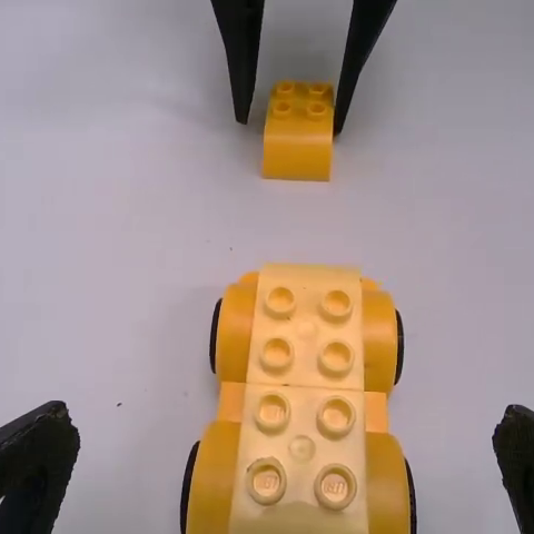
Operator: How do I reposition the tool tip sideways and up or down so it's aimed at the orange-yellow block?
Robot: 8 mm right; 51 mm up
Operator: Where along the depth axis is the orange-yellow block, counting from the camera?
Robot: 204 mm
